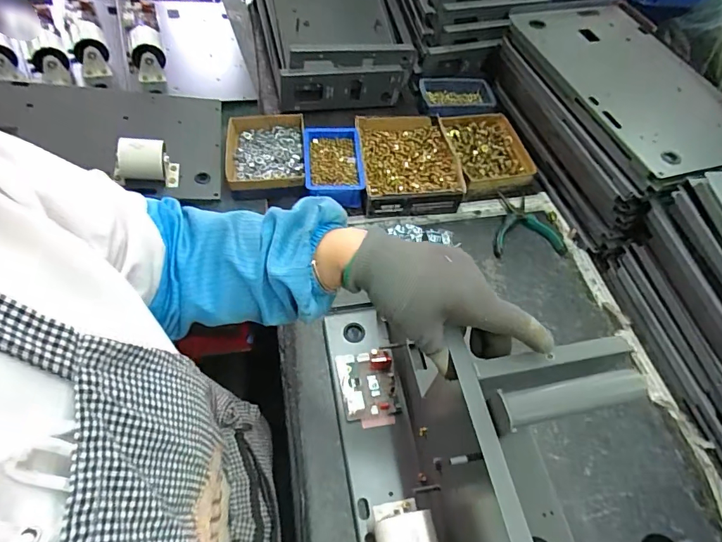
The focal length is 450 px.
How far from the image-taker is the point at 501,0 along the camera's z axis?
84.7 centimetres

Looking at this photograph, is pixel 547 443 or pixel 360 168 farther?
pixel 360 168

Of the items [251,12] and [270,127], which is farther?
[251,12]

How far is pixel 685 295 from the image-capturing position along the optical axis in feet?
2.046

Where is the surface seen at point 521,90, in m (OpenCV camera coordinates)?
(0.301, -0.337, 0.832)

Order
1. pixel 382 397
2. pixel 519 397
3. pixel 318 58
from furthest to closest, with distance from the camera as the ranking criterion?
pixel 318 58
pixel 382 397
pixel 519 397

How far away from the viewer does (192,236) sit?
374 mm

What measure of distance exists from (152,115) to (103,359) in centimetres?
73.6

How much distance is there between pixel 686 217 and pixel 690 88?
0.274 metres

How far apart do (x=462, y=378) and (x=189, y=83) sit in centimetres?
89.8

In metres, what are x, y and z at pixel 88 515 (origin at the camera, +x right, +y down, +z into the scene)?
(-0.124, 0.111, 0.204)

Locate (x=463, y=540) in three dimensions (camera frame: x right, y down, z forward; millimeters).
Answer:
(109, 285, 475)

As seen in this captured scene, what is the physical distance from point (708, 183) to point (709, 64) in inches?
27.25

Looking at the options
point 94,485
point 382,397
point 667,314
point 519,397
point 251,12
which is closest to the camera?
point 94,485

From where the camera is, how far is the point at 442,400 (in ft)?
1.891

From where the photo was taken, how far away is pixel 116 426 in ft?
0.748

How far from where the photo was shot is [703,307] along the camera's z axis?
1.960 feet

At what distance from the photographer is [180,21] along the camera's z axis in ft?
3.442

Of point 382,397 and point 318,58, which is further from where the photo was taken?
point 318,58

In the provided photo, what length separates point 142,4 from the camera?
1032 millimetres

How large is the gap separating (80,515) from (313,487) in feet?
1.217

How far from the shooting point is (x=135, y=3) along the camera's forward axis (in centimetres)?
103.1

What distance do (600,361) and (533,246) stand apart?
415 mm
